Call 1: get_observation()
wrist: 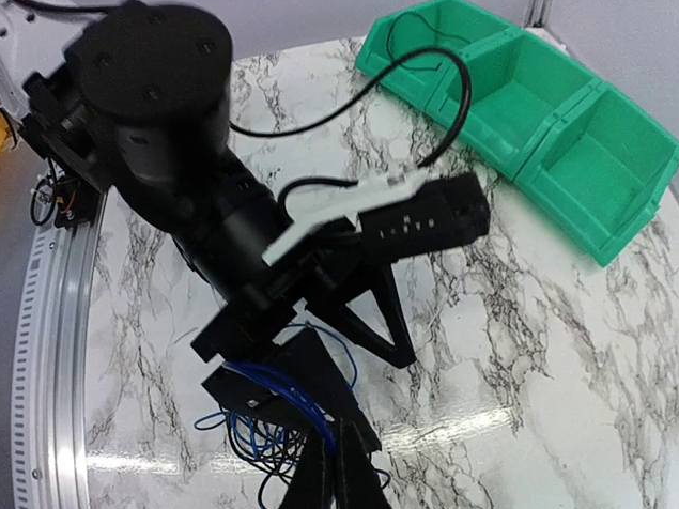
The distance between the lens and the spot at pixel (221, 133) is 135mm.
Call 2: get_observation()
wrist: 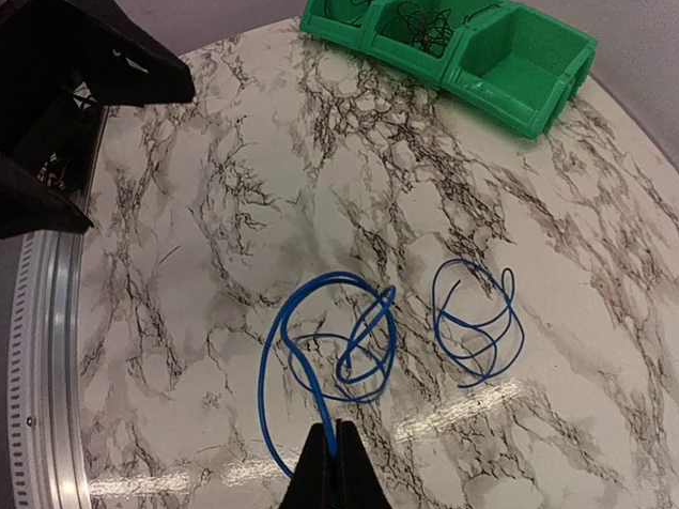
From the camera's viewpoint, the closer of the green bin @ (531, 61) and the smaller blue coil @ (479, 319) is the smaller blue coil.
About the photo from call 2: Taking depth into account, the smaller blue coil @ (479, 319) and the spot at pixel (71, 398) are 379mm apart.
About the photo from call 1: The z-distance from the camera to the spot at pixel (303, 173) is 378mm.
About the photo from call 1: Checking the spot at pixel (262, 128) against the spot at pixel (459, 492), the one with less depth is the spot at pixel (459, 492).
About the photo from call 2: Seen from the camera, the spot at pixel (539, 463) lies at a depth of 212mm.
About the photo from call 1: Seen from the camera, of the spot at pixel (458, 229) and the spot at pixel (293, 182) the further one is the spot at pixel (293, 182).
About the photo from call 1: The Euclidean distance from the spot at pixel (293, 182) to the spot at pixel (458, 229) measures 243mm.
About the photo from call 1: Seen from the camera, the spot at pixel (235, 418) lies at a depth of 268mm.
